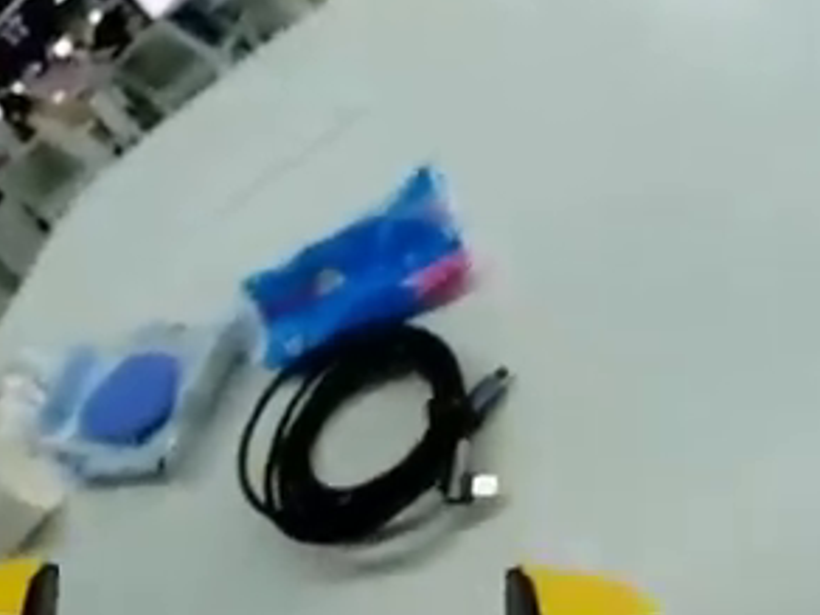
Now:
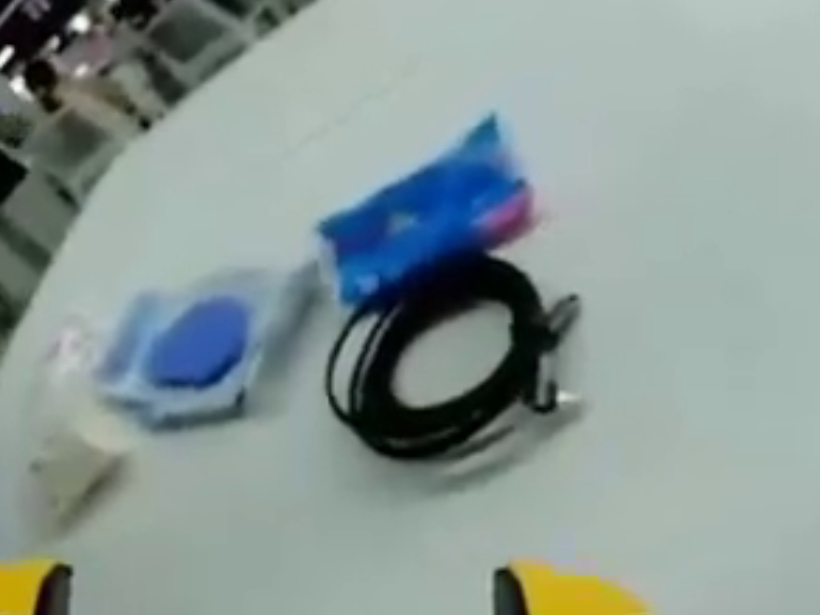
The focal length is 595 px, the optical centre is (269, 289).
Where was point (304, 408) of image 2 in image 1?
[226, 477]
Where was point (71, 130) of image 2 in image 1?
[44, 158]
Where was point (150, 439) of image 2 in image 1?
[82, 495]
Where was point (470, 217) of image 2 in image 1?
[400, 278]
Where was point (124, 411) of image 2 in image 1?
[60, 464]
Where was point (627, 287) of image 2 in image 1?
[560, 363]
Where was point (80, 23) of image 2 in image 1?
[61, 48]
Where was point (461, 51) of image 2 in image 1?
[413, 92]
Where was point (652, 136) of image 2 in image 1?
[601, 189]
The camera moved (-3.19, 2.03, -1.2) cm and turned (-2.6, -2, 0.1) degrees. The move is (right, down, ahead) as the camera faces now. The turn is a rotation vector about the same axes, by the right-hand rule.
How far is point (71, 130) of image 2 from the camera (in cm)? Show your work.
Match in image 1: (44, 158)
Lens distortion: too large to triangulate
Depth by eye ~ 286.7 cm
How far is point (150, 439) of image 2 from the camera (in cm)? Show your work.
Match in image 1: (82, 495)
Lens distortion: too large to triangulate
Depth by eye ~ 41.4 cm
